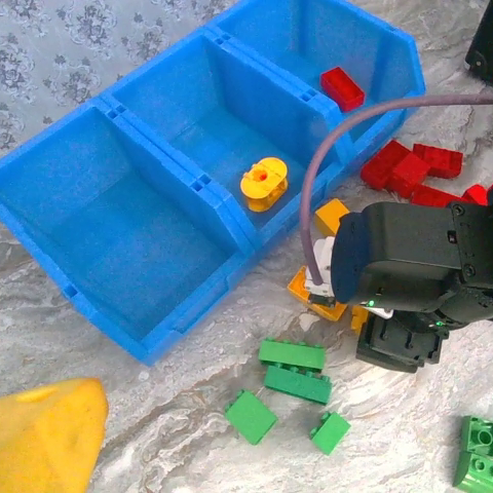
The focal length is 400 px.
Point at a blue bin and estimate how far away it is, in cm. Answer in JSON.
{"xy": [122, 197], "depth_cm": 50.5}
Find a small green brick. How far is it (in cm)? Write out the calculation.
Location: (309, 385)
Opposite edges: (266, 373), (330, 391)
Apparent span = sqrt((330 - 266)**2 + (391 - 373)**2) = 66 px
True span ~ 6.3 cm
Depth = focal length * true span / apparent span = 400 * 6.3 / 66 = 38.2 cm
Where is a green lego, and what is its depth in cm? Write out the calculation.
Location: (250, 416)
Opposite edges: (235, 402), (266, 433)
Apparent span = sqrt((266 - 235)**2 + (433 - 402)**2) = 44 px
True span ~ 4.0 cm
Depth = focal length * true span / apparent span = 400 * 4.0 / 44 = 36.4 cm
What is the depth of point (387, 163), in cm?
50.2
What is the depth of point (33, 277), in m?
0.463
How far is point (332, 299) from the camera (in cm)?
37.1
